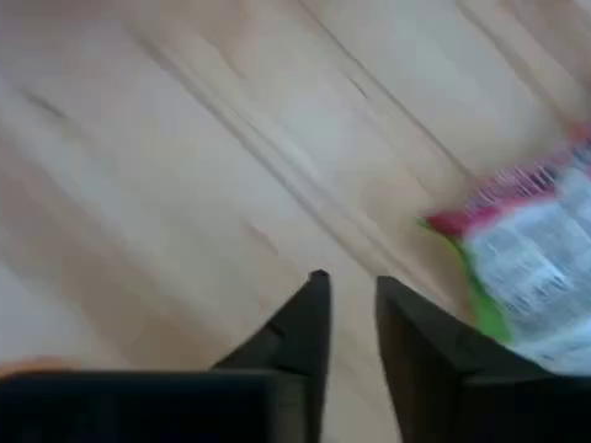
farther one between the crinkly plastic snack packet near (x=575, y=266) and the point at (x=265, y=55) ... The point at (x=265, y=55).
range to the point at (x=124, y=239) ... 202 millimeters.
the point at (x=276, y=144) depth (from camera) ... 206 millimeters.
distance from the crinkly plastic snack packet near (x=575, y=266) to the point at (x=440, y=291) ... 62 millimeters.
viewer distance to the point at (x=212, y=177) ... 204 millimeters.
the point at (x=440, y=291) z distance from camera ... 202 millimeters.
